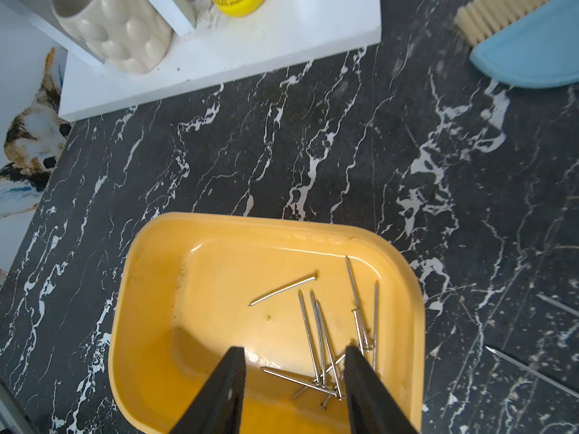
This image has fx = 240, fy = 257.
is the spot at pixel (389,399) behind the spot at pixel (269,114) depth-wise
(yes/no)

no

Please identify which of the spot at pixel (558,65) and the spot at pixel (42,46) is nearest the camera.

spot at pixel (558,65)

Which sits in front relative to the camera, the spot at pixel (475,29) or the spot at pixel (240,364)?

spot at pixel (240,364)

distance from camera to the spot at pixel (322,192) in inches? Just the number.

9.7

